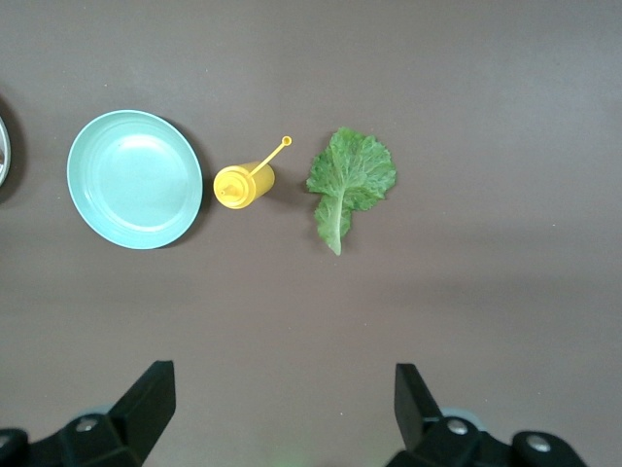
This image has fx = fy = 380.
the blue plate located at [134, 180] est. width ... 19.7 cm
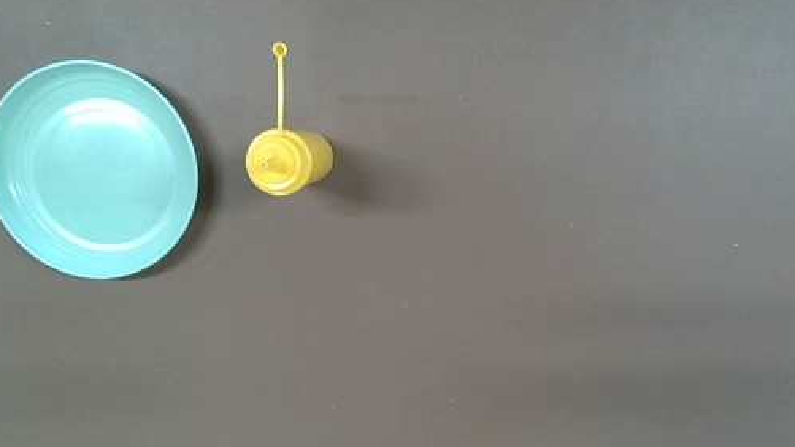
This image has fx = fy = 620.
the mint-green plate located at [89, 162] est. width ... 19.9 cm
